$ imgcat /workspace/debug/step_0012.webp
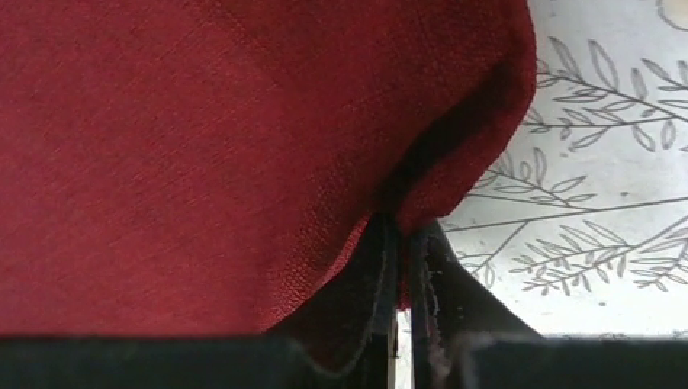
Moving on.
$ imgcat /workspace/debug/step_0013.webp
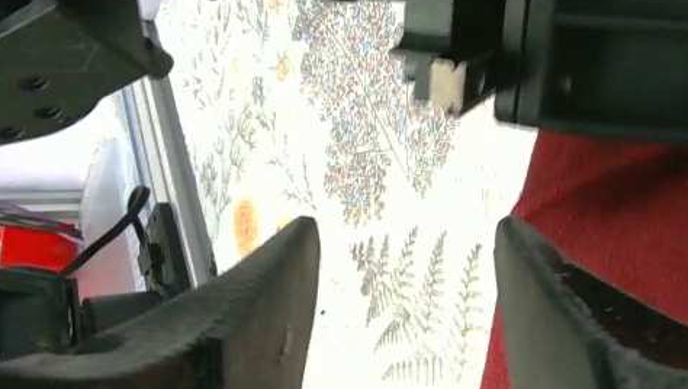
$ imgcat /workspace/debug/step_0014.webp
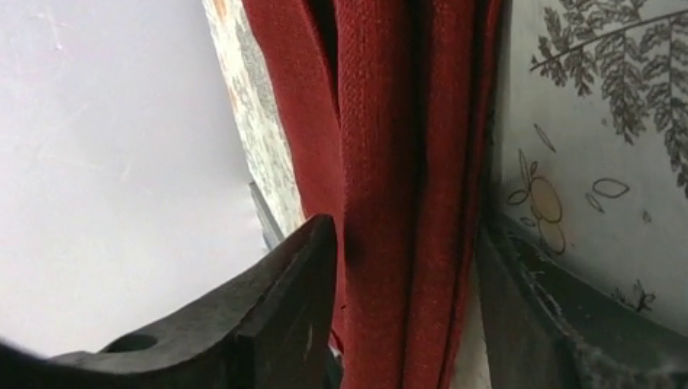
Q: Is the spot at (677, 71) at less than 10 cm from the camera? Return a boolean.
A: true
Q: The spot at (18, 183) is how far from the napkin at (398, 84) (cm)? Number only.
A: 68.6
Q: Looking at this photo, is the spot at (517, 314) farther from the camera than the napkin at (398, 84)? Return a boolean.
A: false
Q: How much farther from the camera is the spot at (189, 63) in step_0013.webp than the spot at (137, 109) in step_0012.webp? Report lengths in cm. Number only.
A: 32.9
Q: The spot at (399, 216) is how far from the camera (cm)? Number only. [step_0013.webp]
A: 27.4
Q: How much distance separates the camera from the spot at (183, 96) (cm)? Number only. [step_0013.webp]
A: 50.9
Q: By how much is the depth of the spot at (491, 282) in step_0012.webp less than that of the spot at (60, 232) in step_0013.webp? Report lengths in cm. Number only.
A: 63.8
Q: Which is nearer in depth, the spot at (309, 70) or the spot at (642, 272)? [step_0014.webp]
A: spot at (642, 272)
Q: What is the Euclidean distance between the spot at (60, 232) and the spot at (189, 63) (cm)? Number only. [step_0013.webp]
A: 39.6
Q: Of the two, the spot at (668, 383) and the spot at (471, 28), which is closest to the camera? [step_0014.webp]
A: spot at (668, 383)
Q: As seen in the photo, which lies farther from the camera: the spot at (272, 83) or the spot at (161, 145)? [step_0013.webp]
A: spot at (161, 145)
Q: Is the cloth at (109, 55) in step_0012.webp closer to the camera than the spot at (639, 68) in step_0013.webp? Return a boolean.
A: false
